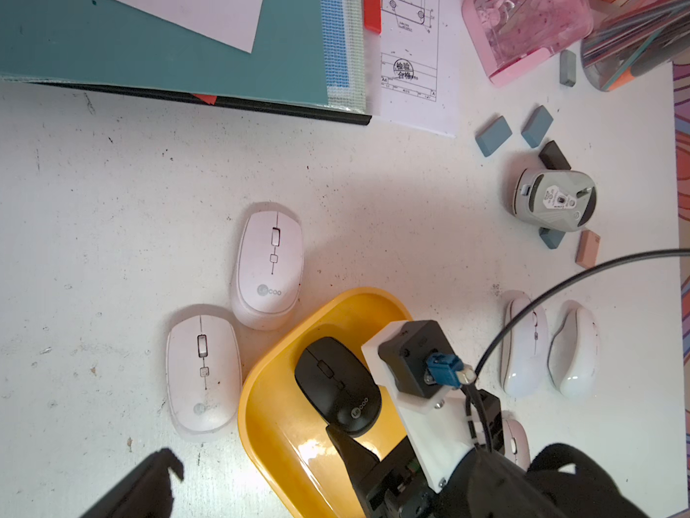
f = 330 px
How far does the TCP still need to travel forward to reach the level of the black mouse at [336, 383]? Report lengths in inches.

About 5.9 in.

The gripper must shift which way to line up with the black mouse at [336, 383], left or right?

Right, judging by the image.

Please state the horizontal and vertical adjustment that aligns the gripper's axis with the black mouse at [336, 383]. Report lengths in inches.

Shift 0.6 in to the right and 4.1 in down.

